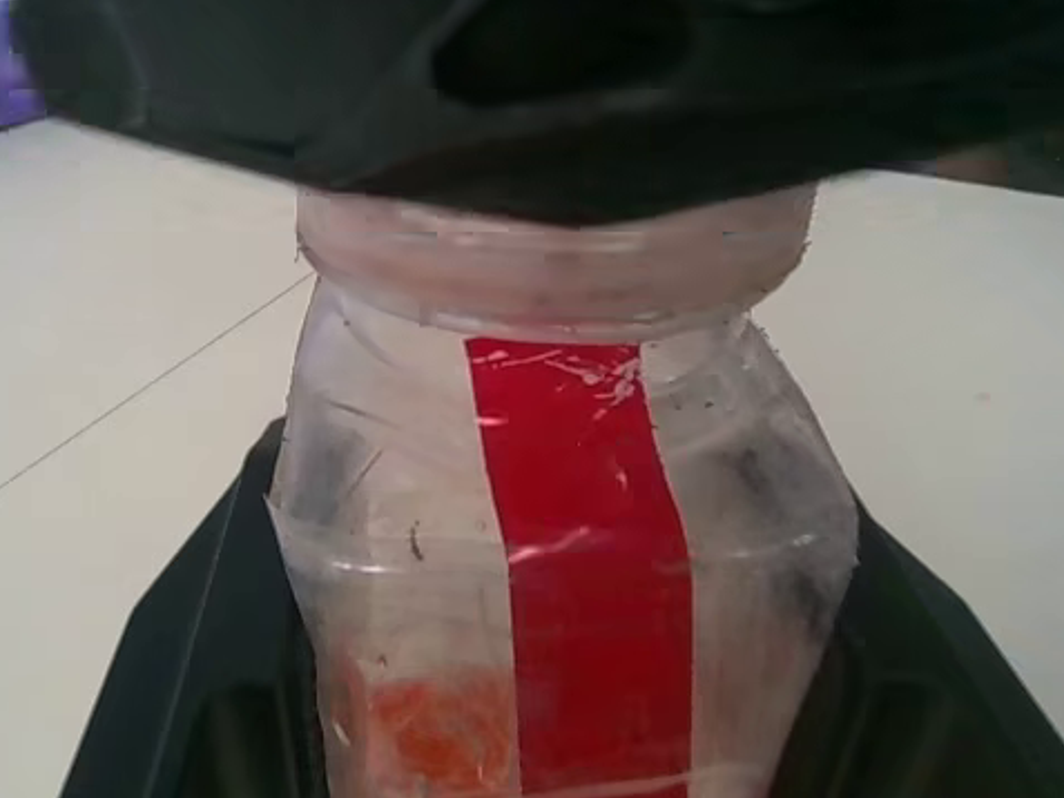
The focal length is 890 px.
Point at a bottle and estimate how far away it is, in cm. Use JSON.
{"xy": [567, 518], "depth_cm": 5.7}
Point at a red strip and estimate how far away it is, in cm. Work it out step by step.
Location: (598, 556)
Opposite edges: (513, 613), (691, 593)
Apparent size = sqrt((691 - 513)^2 + (613 - 593)^2) = 179 px
Actual size: about 1.2 cm
Depth = focal length * actual size / apparent size = 890 * 1.2 / 179 = 6.0 cm
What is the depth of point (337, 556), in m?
0.061
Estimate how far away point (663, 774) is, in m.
0.062
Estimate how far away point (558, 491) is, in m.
0.058
